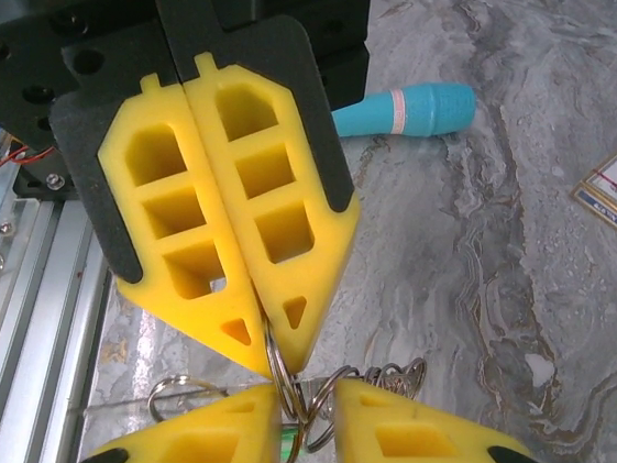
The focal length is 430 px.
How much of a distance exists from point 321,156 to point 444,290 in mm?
250

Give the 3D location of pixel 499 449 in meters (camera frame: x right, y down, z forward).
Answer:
(0.028, 0.032, 0.062)

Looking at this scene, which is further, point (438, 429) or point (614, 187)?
point (614, 187)

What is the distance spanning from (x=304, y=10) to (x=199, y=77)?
0.04m

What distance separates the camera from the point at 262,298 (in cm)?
8.5

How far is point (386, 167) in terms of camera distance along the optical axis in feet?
1.21

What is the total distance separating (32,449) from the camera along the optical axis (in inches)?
9.84

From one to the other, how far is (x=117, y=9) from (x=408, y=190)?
0.30 metres

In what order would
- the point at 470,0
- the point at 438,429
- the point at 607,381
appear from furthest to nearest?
1. the point at 470,0
2. the point at 607,381
3. the point at 438,429

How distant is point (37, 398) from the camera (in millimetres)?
265

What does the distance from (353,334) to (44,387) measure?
20.3 cm

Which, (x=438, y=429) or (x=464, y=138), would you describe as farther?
(x=464, y=138)

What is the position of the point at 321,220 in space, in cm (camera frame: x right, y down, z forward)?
(0.3, -0.2, 8.6)

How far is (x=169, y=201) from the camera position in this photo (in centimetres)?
8.5

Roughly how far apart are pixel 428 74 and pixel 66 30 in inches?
15.94

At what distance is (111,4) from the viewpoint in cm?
8.5

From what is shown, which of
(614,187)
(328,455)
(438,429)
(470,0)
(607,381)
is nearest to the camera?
(438,429)

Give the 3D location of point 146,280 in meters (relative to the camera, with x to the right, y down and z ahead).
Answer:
(-0.032, 0.010, 0.084)

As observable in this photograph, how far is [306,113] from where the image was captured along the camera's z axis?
0.280ft

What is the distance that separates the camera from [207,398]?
0.872ft

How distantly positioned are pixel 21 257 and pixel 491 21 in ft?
1.71

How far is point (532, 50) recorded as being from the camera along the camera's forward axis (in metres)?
0.46

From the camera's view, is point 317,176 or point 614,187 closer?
point 317,176
